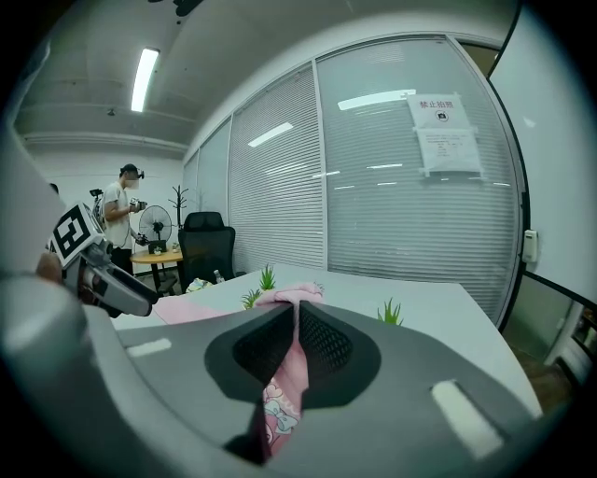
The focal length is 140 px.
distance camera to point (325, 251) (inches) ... 32.3
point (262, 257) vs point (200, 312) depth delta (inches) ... 30.9
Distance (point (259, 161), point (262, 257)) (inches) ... 31.5
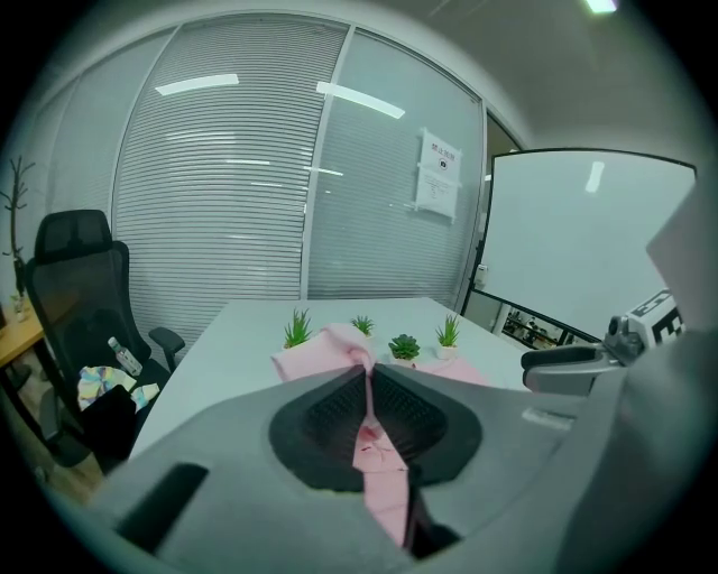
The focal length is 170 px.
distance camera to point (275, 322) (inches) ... 20.2
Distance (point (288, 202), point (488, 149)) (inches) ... 60.3
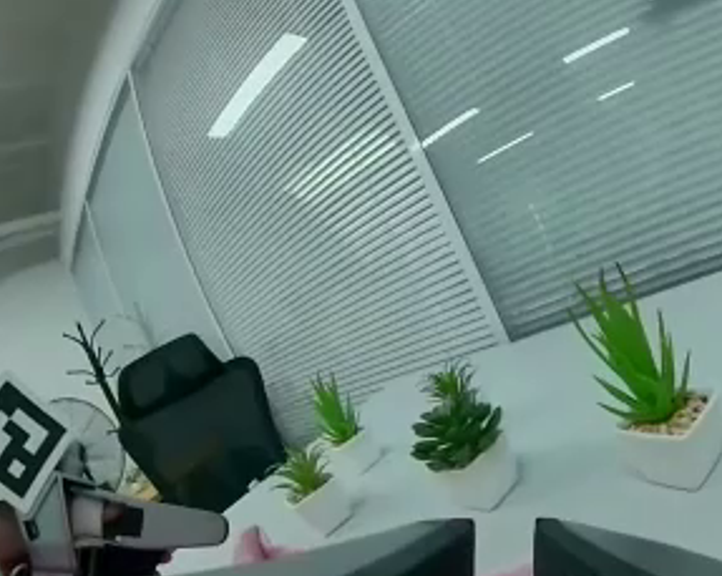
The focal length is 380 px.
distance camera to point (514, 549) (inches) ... 7.1
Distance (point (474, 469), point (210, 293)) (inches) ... 58.1
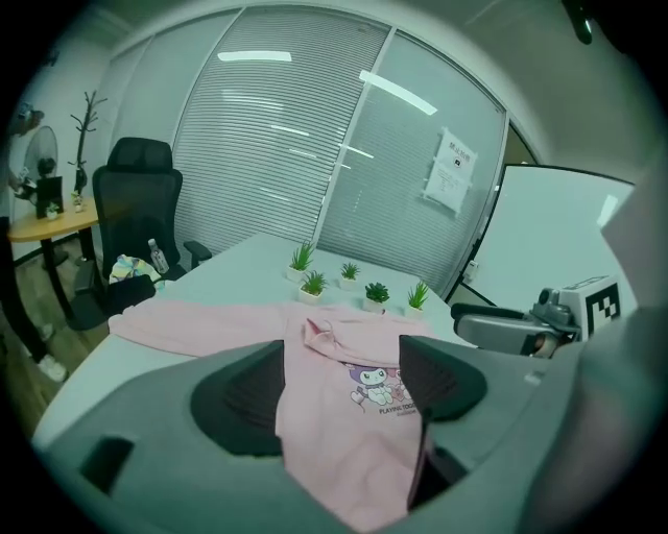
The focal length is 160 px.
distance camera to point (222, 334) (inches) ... 9.0
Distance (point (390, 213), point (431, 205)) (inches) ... 11.4
